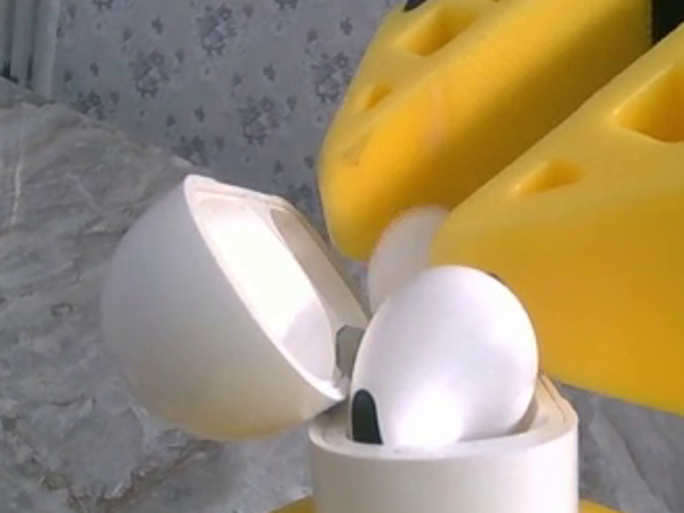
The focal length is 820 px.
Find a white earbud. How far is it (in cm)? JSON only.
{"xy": [449, 357], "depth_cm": 6.1}
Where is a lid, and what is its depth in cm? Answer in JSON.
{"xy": [230, 307], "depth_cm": 6.3}
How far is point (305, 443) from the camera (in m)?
0.467
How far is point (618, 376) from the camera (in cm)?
7.5
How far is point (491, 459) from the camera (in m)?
0.057
